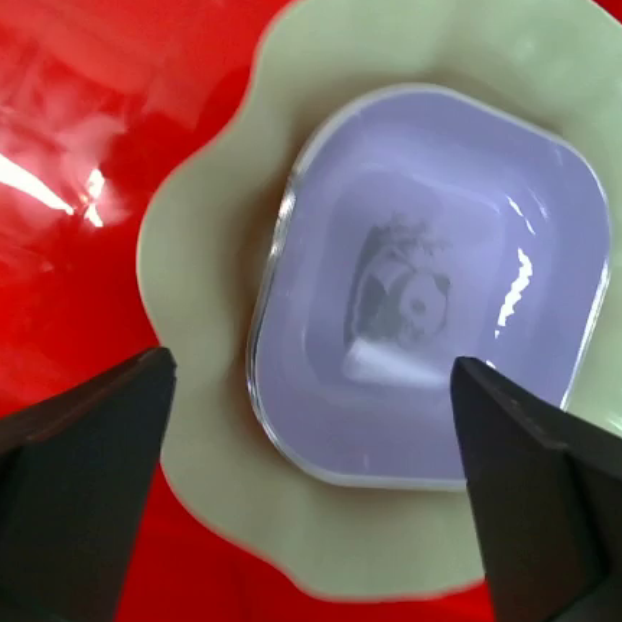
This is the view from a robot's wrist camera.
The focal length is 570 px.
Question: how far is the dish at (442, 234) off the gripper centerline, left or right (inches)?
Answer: Right 2.0 in.

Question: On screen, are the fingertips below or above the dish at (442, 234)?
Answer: Below.

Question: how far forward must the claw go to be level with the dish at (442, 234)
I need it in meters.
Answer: Approximately 0.092 m.

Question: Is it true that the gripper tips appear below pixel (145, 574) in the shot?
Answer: No.

